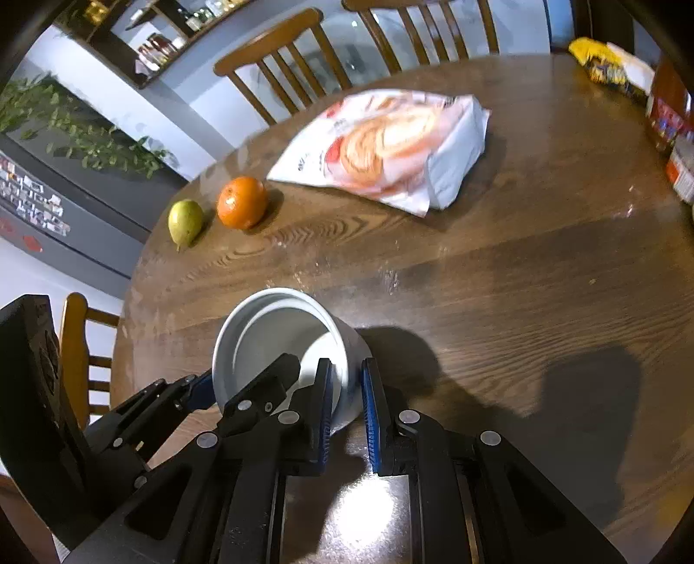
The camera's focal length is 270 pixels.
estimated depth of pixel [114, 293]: 109.2cm
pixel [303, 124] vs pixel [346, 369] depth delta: 23.1cm
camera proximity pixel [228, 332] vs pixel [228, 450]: pixel [228, 450]
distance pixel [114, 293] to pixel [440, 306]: 164.3cm
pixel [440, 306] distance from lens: 17.6cm
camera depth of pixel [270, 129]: 38.3cm
